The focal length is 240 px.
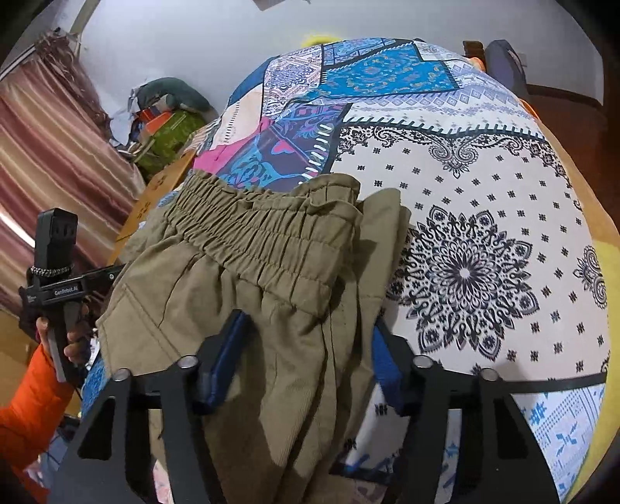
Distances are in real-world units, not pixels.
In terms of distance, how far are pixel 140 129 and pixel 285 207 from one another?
6.105 ft

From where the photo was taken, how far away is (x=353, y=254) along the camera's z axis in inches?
4.99

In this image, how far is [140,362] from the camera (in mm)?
111

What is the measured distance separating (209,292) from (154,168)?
1.797m

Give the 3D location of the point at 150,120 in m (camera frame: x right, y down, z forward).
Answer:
(-1.066, -0.956, 1.219)

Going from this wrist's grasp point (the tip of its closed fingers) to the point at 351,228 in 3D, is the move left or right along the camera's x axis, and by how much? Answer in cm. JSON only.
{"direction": "right", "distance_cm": 2.3}

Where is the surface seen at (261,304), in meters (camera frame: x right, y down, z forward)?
(-0.020, 0.023, 0.114)

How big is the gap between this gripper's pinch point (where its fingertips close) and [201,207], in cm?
11.1

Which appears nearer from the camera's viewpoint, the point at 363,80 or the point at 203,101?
the point at 363,80

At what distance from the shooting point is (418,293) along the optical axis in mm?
130

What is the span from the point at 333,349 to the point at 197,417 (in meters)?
0.065

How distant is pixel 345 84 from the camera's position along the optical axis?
1.042ft

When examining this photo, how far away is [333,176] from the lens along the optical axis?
0.136 m

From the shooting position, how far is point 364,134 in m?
0.201

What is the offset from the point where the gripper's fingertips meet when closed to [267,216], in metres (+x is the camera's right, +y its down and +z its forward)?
(-0.021, -0.060, 0.006)

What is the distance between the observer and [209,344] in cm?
8.2

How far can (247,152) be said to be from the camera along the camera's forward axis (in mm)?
264

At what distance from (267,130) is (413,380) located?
29.4cm

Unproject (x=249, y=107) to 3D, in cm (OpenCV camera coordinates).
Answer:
(-14.0, -40.0, 53.7)

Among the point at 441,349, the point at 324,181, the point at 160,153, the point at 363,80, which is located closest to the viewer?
the point at 441,349

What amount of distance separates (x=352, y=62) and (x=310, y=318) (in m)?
0.573

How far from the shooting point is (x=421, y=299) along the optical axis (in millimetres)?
127

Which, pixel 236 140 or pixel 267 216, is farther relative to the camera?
pixel 236 140

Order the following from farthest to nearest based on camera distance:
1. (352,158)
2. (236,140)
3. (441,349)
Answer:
(236,140)
(352,158)
(441,349)

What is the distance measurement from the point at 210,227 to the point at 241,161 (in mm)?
145

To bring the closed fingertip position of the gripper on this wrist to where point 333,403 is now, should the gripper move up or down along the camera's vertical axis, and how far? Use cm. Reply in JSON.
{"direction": "down", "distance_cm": 2.6}

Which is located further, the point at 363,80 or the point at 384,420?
the point at 363,80
